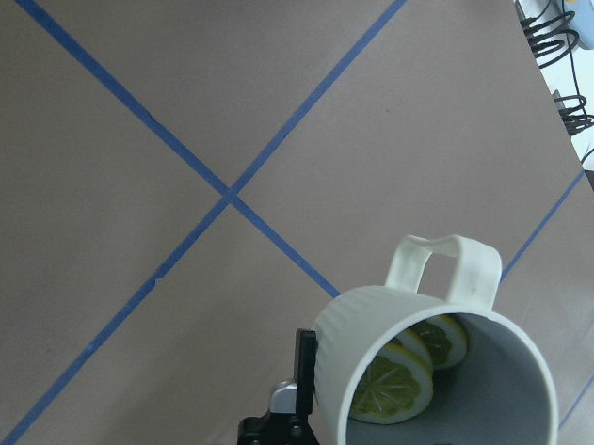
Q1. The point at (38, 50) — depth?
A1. 32.6 centimeters.

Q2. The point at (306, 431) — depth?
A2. 23.2 centimeters.

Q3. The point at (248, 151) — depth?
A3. 41.8 centimeters.

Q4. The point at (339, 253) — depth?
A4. 49.5 centimeters.

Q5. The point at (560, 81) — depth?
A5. 74.4 centimeters.

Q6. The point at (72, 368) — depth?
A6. 38.9 centimeters.

